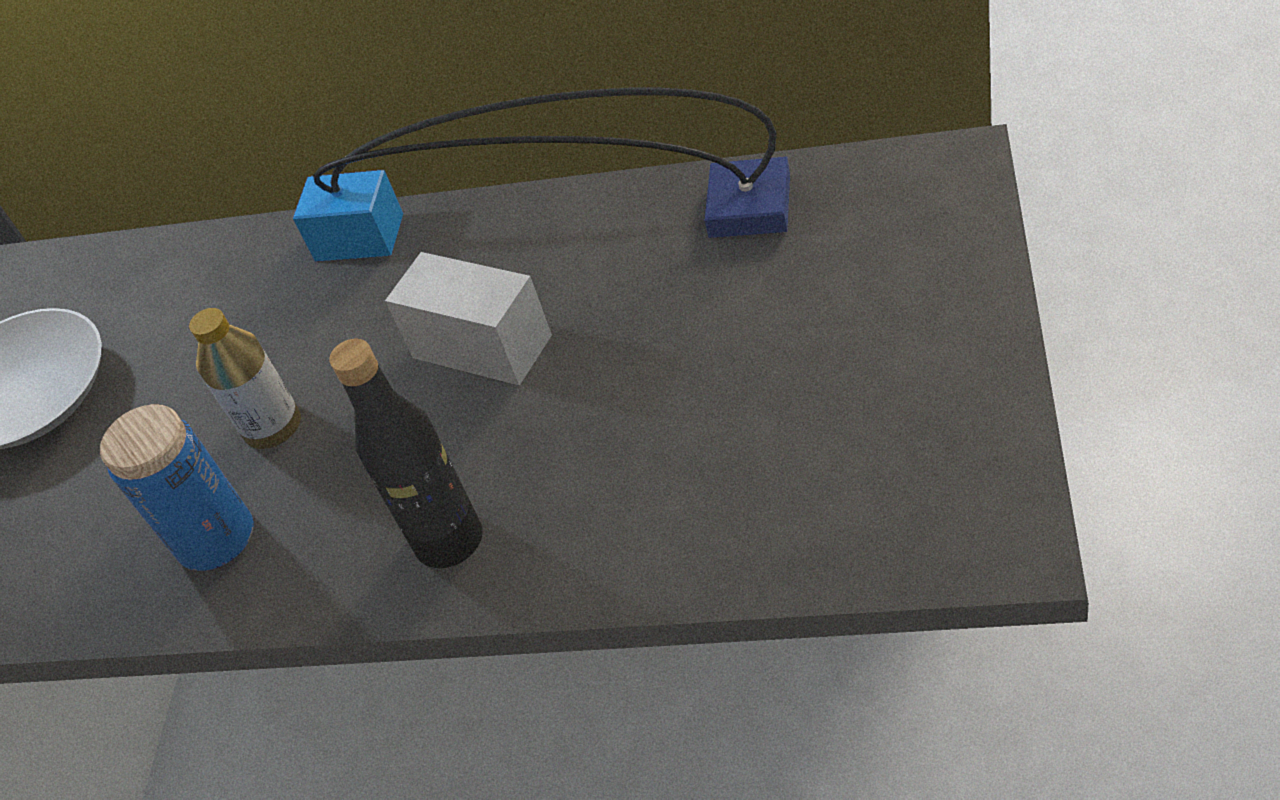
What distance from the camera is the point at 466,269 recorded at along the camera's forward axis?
1276 millimetres

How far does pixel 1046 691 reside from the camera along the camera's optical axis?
1.899 meters

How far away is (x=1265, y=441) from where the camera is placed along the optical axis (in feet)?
6.812

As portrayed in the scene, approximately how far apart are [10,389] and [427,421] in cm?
56.4

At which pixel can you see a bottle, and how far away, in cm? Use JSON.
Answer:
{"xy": [407, 462], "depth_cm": 106.5}

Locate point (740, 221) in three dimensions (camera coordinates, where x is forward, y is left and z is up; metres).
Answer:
(1.329, -0.093, 0.165)

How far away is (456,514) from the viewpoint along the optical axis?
1133mm

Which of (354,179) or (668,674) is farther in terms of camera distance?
(668,674)

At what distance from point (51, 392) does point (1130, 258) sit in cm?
169.0

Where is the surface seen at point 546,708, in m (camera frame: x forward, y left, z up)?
(2.033, 0.133, -0.437)

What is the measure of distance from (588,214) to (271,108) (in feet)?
1.812

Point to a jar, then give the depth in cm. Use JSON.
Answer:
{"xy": [176, 487], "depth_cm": 113.1}

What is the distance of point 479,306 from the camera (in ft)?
4.074

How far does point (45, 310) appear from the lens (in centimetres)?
141.8

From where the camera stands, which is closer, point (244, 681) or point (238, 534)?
point (238, 534)

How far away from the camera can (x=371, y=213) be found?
138.2 centimetres

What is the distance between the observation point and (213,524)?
117.7 cm

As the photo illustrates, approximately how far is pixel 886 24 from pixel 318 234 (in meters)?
0.677

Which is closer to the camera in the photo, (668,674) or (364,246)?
(364,246)
